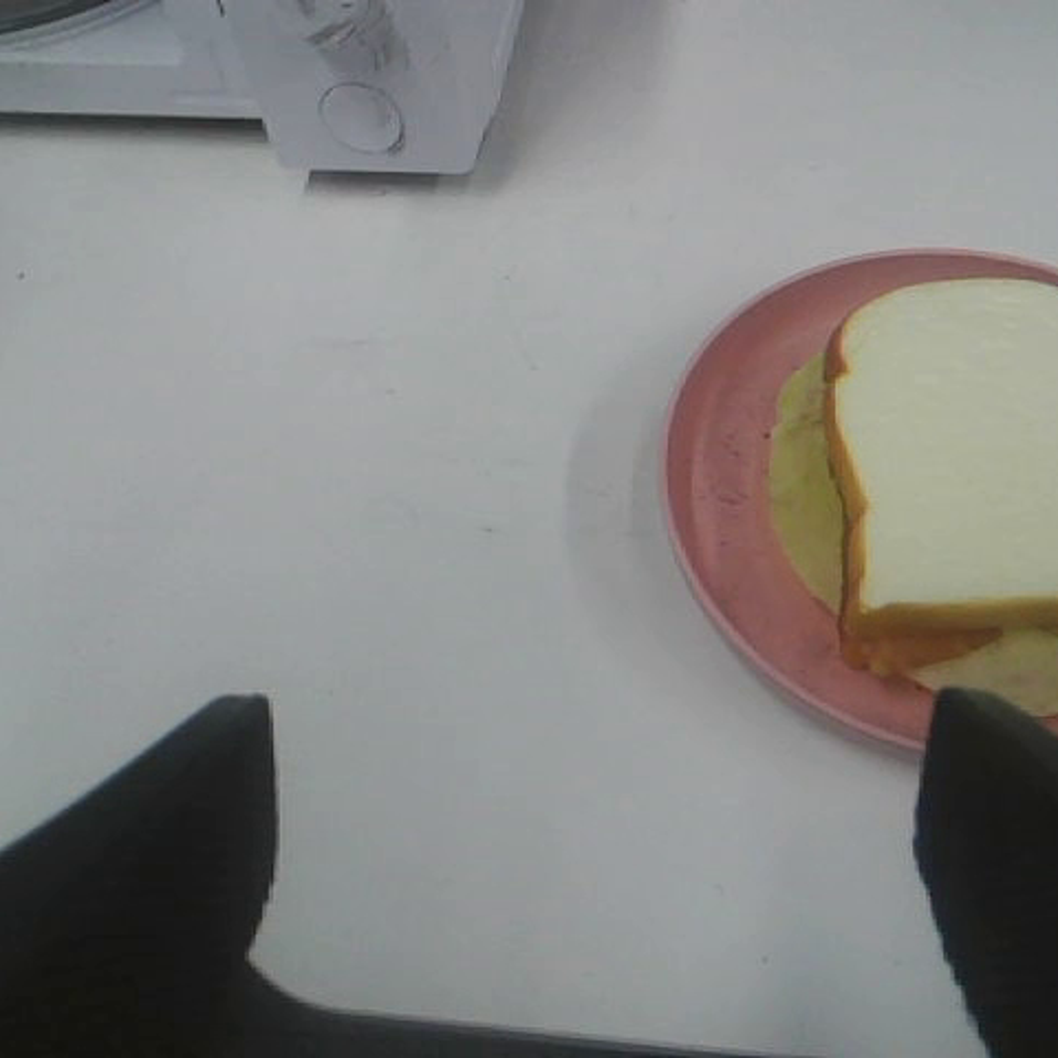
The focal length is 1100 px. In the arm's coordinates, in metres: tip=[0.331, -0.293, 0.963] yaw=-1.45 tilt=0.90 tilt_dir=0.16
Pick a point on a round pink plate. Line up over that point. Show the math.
Round pink plate: pixel (719, 508)
Spot straight below the gripper: (617, 997)
Offset right in the picture ≈ 0.039 m
Offset up in the picture ≈ 0.159 m
Picture right, in the arm's axes = (cos(yaw), sin(yaw)) = (cos(-1.45), sin(-1.45)) = (0.121, -0.993)
Picture up, in the arm's axes = (-sin(yaw), cos(yaw)) = (0.993, 0.121)
Move = offset right × picture right + offset up × picture up = 0.039 × (0.121, -0.993) + 0.159 × (0.993, 0.121) = (0.163, -0.019) m
Target = tip + move = (0.331, -0.293) + (0.163, -0.019) = (0.494, -0.312) m
Distance to move = √(0.163² + (-0.019)²) = 0.164 m
Lined up before moving (within 0.02 m)? 0.164 ≥ 0.02, so no
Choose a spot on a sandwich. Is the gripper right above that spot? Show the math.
Sandwich: pixel (1008, 450)
Spot straight below the gripper: (617, 997)
Offset right in the picture ≈ 0.126 m
Offset up in the picture ≈ 0.153 m
Picture right, in the arm's axes = (cos(yaw), sin(yaw)) = (cos(-1.45), sin(-1.45)) = (0.121, -0.993)
Picture up, in the arm's axes = (-sin(yaw), cos(yaw)) = (0.993, 0.121)
Move = offset right × picture right + offset up × picture up = 0.126 × (0.121, -0.993) + 0.153 × (0.993, 0.121) = (0.167, -0.107) m
Target = tip + move = (0.331, -0.293) + (0.167, -0.107) = (0.498, -0.400) m
Distance to move = √(0.167² + (-0.107)²) = 0.198 m
Lined up (within 0.02 m)? 0.198 ≥ 0.02, so no
